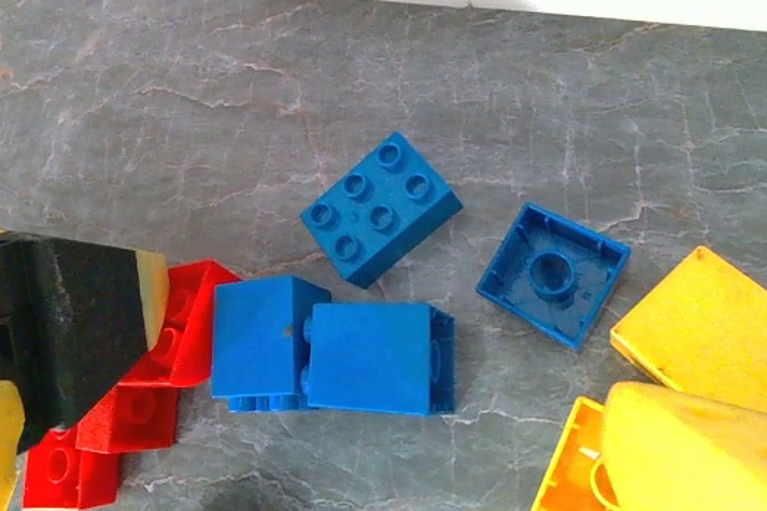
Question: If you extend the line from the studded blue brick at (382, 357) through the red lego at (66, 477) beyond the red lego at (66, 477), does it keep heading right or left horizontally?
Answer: left

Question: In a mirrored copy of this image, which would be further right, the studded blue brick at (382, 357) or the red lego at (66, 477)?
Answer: the red lego

